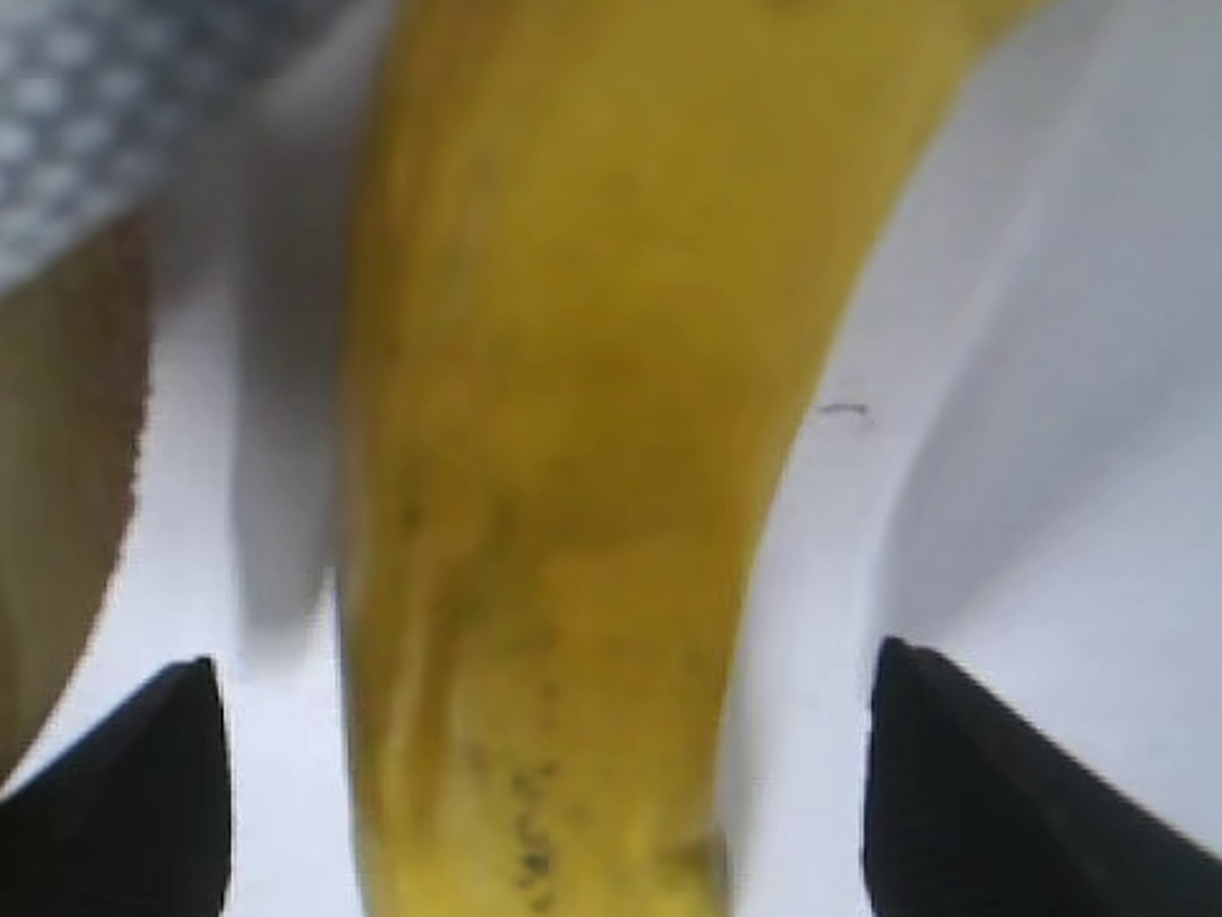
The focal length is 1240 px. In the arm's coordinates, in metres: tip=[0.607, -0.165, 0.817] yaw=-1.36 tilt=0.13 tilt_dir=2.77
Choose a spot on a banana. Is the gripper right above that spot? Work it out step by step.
Banana: at (654, 133)
Spot straight below the gripper: (542, 741)
Error right in the picture ≈ 0.007 m
Error up in the picture ≈ 0.063 m
Picture right, in the arm's axes = (cos(yaw), sin(yaw)) = (cos(-1.36), sin(-1.36)) = (0.209, -0.978)
Picture up, in the arm's axes = (-sin(yaw), cos(yaw)) = (0.978, 0.209)
Move = error right × picture right + error up × picture up = 0.007 × (0.209, -0.978) + 0.063 × (0.978, 0.209) = (0.063, 0.006) m
Target = tip + move = (0.607, -0.165) + (0.063, 0.006) = (0.670, -0.159) m
Length of the move = √(0.063² + 0.006²) = 0.063 m
Lined up (within 0.02 m)? 0.063 ≥ 0.02, so no
